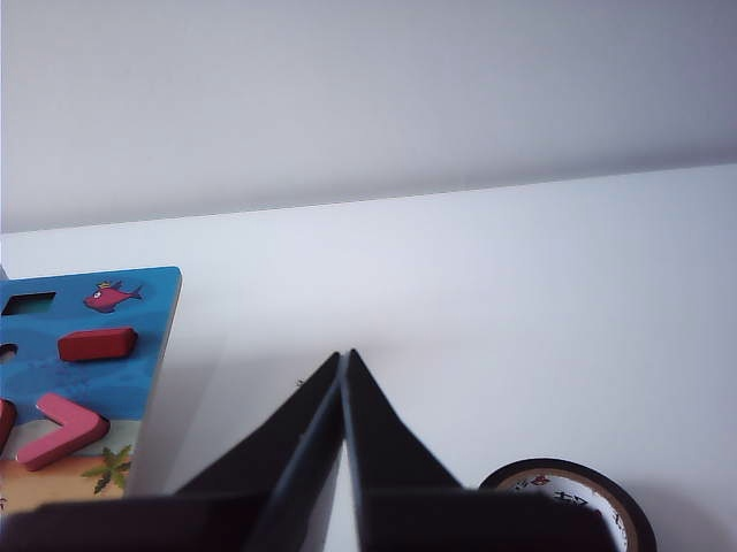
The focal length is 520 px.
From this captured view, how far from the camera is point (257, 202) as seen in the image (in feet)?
1.890

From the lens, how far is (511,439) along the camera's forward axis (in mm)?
258

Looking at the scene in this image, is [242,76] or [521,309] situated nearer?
[521,309]

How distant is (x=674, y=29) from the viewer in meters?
0.495

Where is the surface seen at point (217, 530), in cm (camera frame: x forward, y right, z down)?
(4.6, -1.4, 2.2)

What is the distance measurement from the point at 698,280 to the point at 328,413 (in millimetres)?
358

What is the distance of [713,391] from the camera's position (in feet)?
0.901

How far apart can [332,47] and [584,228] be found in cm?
28.6

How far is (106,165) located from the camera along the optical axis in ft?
1.815

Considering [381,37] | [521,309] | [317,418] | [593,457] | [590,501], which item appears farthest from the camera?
[381,37]

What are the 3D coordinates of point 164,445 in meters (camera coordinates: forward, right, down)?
(0.271, -0.109, 0.088)

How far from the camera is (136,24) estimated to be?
0.486m

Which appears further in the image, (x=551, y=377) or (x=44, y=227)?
(x=44, y=227)

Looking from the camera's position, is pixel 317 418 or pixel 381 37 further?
pixel 381 37

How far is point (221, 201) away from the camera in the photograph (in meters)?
0.574

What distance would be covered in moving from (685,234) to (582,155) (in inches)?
6.51

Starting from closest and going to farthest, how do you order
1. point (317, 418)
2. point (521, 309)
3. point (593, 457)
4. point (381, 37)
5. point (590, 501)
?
point (317, 418) < point (590, 501) < point (593, 457) < point (521, 309) < point (381, 37)

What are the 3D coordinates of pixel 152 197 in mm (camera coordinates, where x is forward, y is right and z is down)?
(571, -242, -84)

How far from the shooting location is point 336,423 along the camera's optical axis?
0.101 m

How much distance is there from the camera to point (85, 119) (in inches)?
20.83

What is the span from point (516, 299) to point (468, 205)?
178 mm

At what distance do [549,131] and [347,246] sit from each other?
0.830ft

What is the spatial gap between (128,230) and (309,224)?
19.2 centimetres
